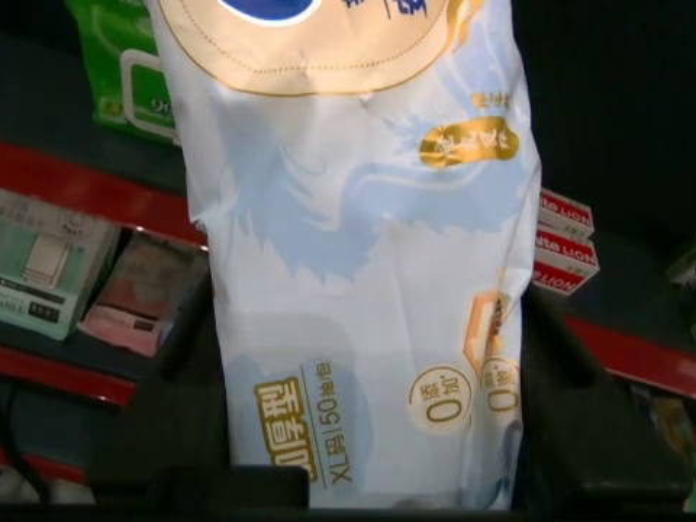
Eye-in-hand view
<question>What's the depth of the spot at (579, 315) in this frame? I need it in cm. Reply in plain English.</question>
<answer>From the lens, the spot at (579, 315) is about 45.5 cm away.</answer>
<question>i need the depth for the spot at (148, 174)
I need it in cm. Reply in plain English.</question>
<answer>Seen from the camera, the spot at (148, 174) lies at a depth of 39.3 cm.</answer>
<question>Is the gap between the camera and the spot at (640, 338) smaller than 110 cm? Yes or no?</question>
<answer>yes</answer>
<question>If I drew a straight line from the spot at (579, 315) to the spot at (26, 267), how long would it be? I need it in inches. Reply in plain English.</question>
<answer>The actual distance between the spot at (579, 315) and the spot at (26, 267) is close to 28.2 in.</answer>
